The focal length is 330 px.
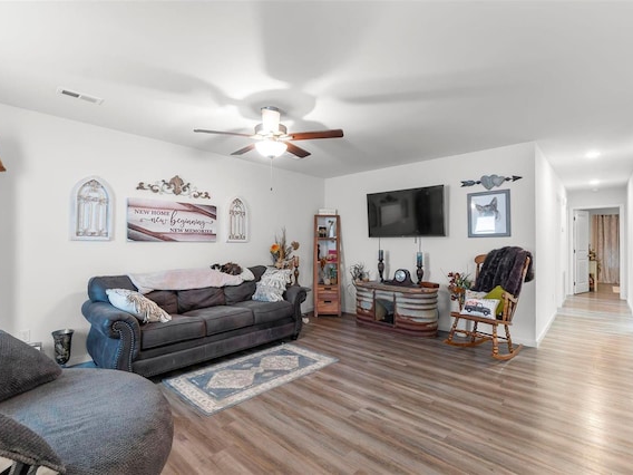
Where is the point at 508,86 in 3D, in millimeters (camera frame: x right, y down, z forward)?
(1474, -1156, 2487)

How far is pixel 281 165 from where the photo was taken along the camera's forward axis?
5.11 meters

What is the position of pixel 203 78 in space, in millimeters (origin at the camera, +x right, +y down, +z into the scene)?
(-821, -1156, 2410)

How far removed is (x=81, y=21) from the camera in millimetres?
1824

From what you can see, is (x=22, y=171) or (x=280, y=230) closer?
(x=22, y=171)

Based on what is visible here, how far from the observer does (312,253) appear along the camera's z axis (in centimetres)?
582

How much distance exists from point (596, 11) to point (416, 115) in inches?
59.2

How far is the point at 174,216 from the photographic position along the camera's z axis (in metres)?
4.03

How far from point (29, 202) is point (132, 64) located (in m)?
1.82

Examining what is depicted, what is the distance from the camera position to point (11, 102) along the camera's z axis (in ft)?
9.46

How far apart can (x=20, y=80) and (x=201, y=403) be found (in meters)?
2.77

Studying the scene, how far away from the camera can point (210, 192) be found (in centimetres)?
439

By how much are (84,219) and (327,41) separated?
9.71ft

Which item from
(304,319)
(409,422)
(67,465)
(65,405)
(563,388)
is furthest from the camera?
(304,319)

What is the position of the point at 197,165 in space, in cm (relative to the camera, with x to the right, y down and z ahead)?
(-153, -93, 427)

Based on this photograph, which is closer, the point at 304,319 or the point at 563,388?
the point at 563,388

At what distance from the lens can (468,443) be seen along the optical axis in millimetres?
1987

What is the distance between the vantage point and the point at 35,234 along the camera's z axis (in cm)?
309

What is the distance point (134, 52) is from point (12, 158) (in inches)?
73.0

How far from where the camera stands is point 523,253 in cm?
354

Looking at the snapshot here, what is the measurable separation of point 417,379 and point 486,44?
261 centimetres

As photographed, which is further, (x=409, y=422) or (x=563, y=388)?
(x=563, y=388)

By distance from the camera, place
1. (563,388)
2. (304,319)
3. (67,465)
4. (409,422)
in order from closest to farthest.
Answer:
(67,465)
(409,422)
(563,388)
(304,319)
